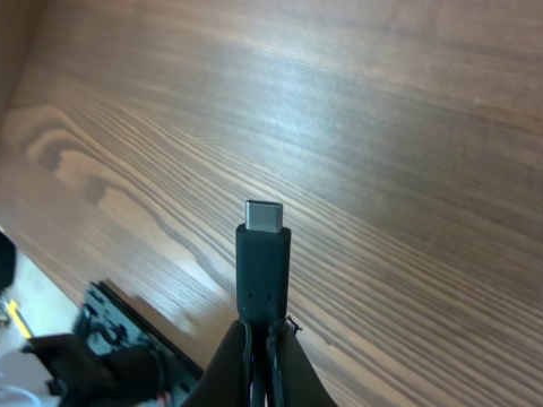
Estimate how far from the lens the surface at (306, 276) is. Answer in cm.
37
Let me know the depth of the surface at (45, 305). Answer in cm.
187
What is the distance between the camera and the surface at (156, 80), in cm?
50
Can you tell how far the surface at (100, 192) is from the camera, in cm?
52
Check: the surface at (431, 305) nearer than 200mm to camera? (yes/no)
No
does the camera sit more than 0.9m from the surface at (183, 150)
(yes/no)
No
